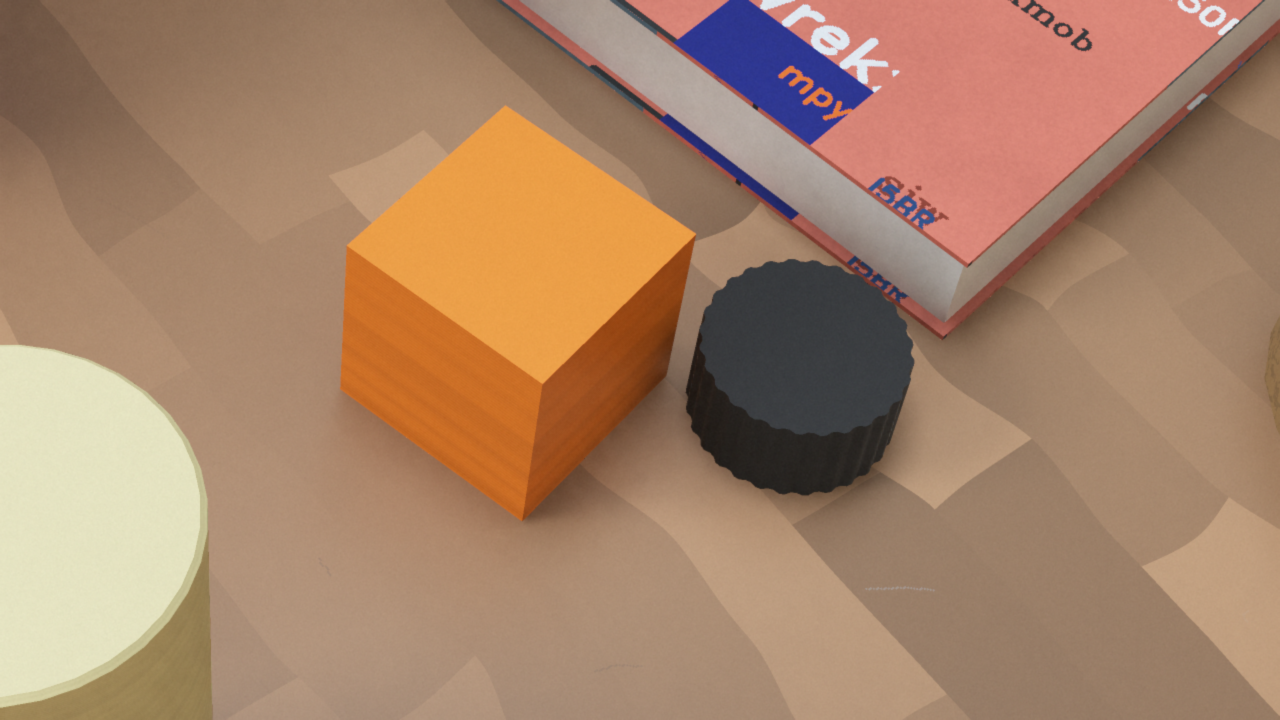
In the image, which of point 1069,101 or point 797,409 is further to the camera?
point 1069,101

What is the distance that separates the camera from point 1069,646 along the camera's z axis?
38.9 cm

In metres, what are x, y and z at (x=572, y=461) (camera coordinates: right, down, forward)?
(-0.010, 0.014, 0.394)

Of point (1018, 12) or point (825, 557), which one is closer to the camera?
point (825, 557)

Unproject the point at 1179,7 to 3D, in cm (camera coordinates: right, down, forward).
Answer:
(8.4, -5.5, 43.7)

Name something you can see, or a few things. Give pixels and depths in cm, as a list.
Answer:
- block (512,310): 37.0 cm

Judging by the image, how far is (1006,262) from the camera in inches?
16.71

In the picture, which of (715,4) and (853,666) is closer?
(853,666)

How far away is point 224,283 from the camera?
40.9 cm

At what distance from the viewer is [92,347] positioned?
1.311 ft

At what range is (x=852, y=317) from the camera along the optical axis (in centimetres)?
39.9

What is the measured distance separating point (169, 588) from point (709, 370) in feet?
0.426

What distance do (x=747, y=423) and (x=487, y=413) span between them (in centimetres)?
3.7

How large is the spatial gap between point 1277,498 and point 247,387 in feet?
0.493

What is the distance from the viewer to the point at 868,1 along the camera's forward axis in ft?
1.412

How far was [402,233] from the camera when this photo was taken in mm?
375

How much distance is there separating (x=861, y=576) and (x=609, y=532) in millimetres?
36

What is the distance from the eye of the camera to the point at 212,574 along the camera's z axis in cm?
38.0
